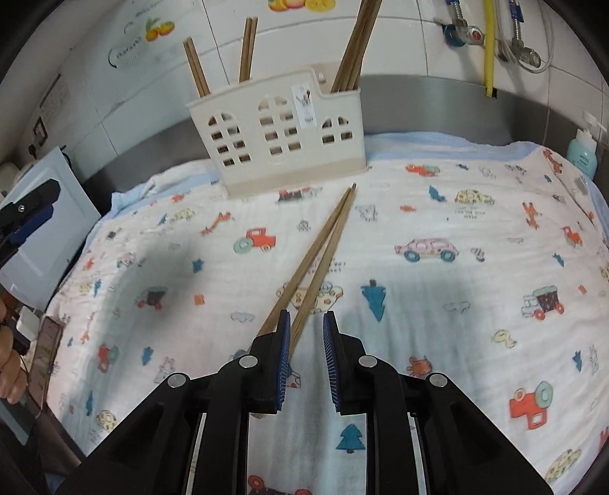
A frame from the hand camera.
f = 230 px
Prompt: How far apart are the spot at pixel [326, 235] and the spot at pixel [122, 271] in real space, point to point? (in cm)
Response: 28.3 cm

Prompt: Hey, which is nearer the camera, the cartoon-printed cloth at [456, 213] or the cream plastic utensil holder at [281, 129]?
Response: The cartoon-printed cloth

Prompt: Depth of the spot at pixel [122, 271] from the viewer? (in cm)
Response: 25.8 cm

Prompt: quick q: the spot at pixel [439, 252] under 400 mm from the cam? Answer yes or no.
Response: Yes

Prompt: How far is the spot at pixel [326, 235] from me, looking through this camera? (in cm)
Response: 21.2 cm

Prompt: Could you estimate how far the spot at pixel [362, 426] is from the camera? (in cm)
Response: 10.8 cm

